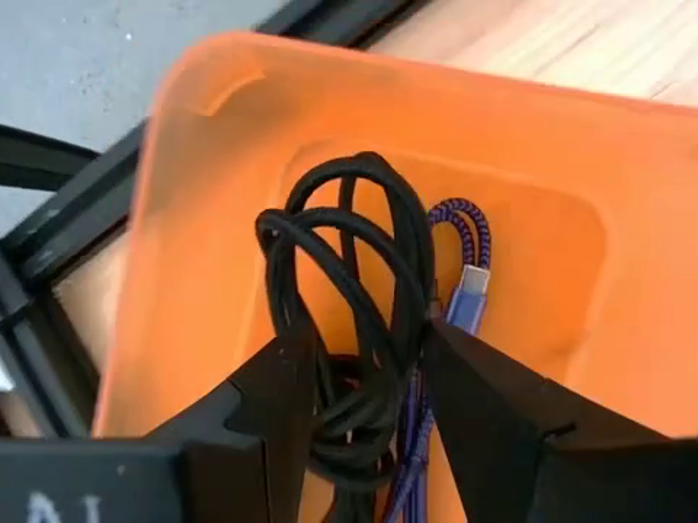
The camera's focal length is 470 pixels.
Along the camera's viewing axis, the black coil at (x=354, y=414) is 0.12 meters out.
The difference in camera distance, the spot at pixel (x=112, y=318) minus the spot at pixel (x=566, y=313), is 0.04 meters.
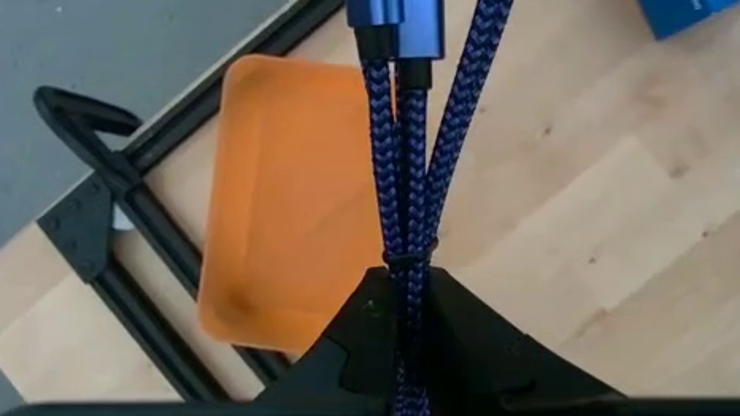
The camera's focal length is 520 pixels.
Along the camera's viewing axis, the spot at pixel (x=202, y=188) is 0.40 meters out.
The difference in camera distance, the spot at pixel (x=26, y=62) minus the translucent orange plastic bin at (x=289, y=205), is 0.85 meters.
